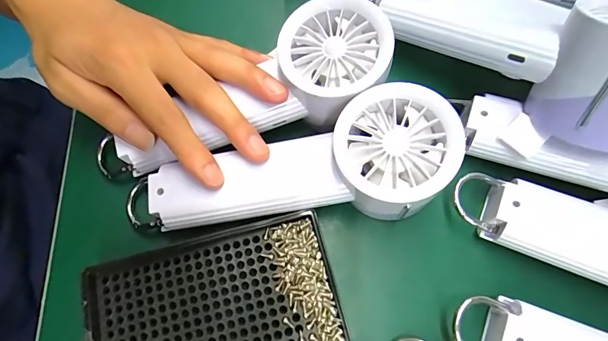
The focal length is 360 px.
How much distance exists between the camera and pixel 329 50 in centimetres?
20.1

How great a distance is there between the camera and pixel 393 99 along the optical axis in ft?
0.63

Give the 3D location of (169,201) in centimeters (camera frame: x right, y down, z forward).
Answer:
(-7.8, 1.8, 20.6)

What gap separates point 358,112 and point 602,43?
0.384 feet

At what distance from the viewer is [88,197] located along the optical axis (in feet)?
0.80

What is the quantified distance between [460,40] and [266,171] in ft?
0.46

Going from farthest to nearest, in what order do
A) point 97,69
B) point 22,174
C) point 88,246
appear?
1. point 22,174
2. point 88,246
3. point 97,69

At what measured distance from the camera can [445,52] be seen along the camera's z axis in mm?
233

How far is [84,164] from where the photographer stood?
0.24 metres

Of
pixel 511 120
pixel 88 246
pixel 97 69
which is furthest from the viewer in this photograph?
pixel 88 246

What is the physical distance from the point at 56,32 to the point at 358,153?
0.619 ft

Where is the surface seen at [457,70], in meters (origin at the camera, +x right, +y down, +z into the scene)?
(0.100, -0.065, 0.237)

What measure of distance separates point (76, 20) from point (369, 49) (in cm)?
17.0

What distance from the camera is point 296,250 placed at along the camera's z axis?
208 millimetres

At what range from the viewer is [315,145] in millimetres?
209

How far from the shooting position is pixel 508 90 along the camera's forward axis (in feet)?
0.74

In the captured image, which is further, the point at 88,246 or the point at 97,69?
the point at 88,246

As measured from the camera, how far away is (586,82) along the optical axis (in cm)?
17.9

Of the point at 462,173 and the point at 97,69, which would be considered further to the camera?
the point at 462,173

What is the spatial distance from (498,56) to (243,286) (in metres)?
0.20

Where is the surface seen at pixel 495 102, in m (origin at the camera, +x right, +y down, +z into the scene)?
(0.120, -0.043, 0.228)

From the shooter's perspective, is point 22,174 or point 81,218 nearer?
point 81,218
